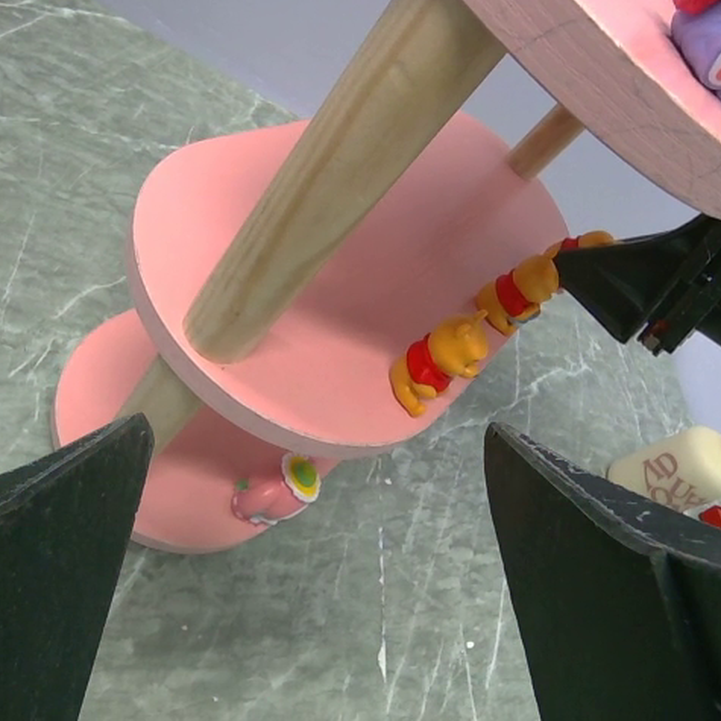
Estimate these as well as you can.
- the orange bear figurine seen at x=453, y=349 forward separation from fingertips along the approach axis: 8.3 centimeters.
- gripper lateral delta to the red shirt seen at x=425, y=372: Right: 4.3 centimeters.
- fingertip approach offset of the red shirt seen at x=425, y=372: 8.2 centimeters.
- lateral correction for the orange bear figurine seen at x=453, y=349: Right: 5.4 centimeters.
